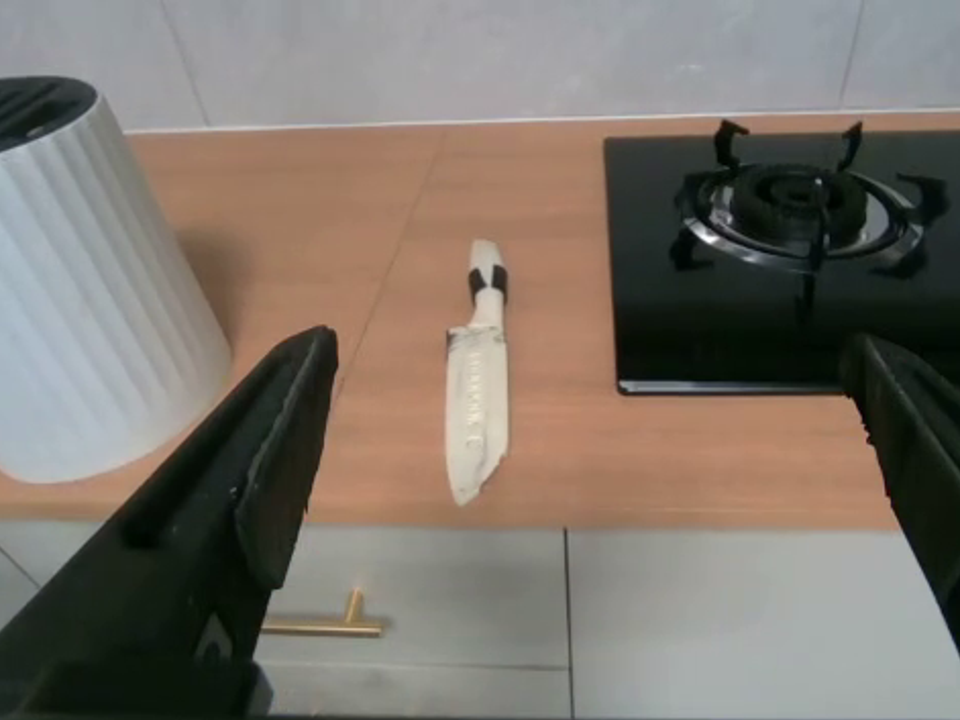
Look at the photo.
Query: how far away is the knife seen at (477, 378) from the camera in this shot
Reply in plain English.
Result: From the viewpoint of this photo, the knife seen at (477, 378) is 42.1 centimetres away.
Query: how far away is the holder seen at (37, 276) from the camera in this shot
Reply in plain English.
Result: From the viewpoint of this photo, the holder seen at (37, 276) is 34.1 centimetres away.
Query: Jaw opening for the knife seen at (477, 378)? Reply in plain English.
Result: The physical width of the knife seen at (477, 378) comes out to 3.9 centimetres.
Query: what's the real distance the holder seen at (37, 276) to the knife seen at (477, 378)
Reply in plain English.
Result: The 3D distance between the holder seen at (37, 276) and the knife seen at (477, 378) comes to 24.0 centimetres.
